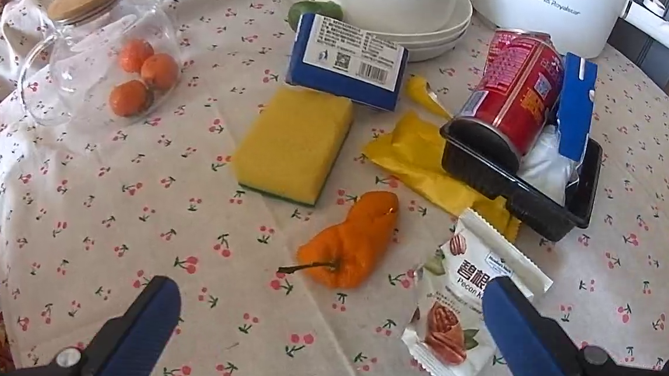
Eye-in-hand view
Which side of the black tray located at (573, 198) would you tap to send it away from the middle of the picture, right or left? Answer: left
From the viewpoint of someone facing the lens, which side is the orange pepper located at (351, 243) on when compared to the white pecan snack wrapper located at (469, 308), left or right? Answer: right
